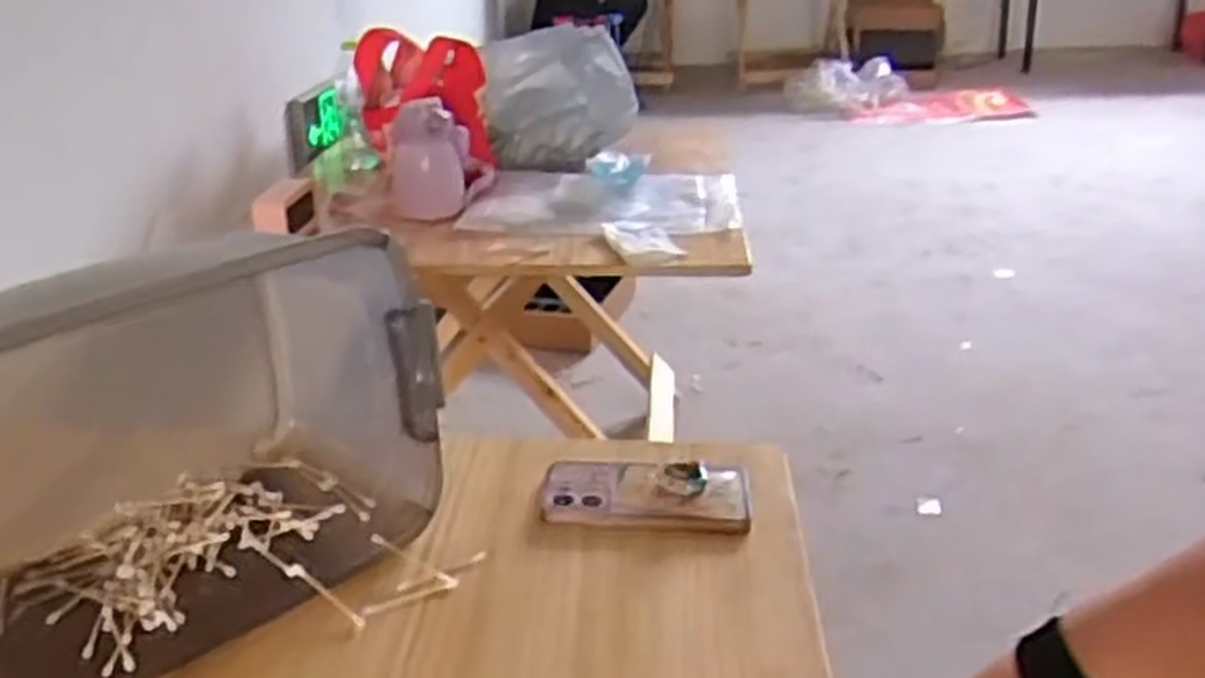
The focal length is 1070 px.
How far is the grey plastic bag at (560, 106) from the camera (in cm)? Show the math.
Edge pixels: (483, 99), (638, 100)
Real span across the view ≈ 28.1 cm
Span in the image = √((638 − 483)² + (100 − 99)²) = 155 px
Distance = focal length × real span ÷ span in the image = 1070 × 28.1 ÷ 155 = 194.0 cm
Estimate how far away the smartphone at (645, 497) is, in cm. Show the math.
Edge pixels: (539, 491), (750, 502)
Real span across the view ≈ 16.9 cm
Span in the image = √((750 − 539)² + (502 − 491)²) = 211 px
Distance = focal length × real span ÷ span in the image = 1070 × 16.9 ÷ 211 = 85.7 cm
